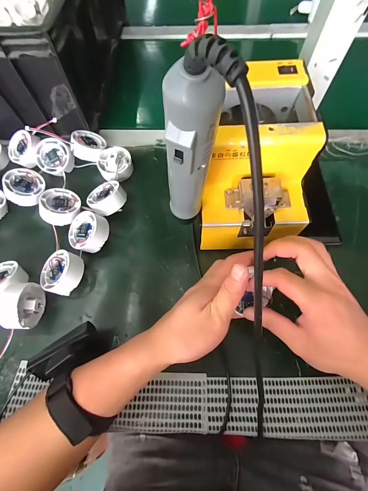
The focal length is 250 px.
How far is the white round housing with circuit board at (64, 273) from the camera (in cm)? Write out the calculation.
Edge pixels: (70, 252), (53, 293)
Actual size ≈ 5.8 cm
Size in pixels = √((70 - 53)² + (293 - 252)²) = 44 px
Depth = focal length · actual size / size in pixels = 250 · 5.8 / 44 = 33.0 cm
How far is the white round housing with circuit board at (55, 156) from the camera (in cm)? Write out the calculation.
Edge pixels: (36, 156), (74, 156)
Actual size ≈ 6.2 cm
Size in pixels = 74 - 36 = 38 px
Depth = focal length · actual size / size in pixels = 250 · 6.2 / 38 = 40.8 cm
